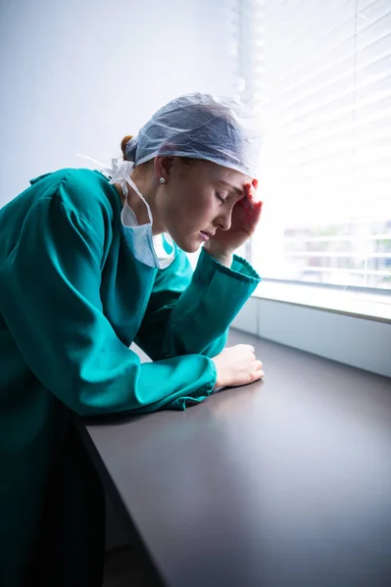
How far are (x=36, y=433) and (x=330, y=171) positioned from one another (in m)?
1.03

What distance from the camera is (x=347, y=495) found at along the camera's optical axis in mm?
465

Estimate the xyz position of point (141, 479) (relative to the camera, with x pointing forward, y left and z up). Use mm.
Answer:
(495, 68, -234)

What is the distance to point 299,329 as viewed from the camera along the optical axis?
115 centimetres

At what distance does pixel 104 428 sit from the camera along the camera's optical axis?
0.64 metres

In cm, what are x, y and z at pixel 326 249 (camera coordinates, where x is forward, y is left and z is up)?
(125, -42, 14)

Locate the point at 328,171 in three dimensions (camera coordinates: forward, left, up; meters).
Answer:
(1.18, -0.40, 0.37)

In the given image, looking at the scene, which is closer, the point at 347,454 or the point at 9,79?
the point at 347,454

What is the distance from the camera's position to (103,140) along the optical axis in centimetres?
143

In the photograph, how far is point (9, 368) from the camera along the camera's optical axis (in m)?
0.73

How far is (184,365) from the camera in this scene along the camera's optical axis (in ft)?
2.49

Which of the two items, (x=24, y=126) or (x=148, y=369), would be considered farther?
(x=24, y=126)

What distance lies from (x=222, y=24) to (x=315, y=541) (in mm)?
1794

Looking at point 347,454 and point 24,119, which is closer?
point 347,454

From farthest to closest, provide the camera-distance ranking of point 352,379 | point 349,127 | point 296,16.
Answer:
point 296,16, point 349,127, point 352,379

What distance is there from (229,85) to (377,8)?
0.75m

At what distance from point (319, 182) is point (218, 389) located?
75 cm

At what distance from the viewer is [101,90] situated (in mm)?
1393

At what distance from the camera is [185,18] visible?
59.7 inches

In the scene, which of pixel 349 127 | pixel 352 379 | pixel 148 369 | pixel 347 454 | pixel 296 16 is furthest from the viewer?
pixel 296 16

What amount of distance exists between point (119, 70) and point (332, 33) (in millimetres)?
731

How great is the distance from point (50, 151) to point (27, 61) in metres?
0.28

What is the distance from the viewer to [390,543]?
1.25 feet
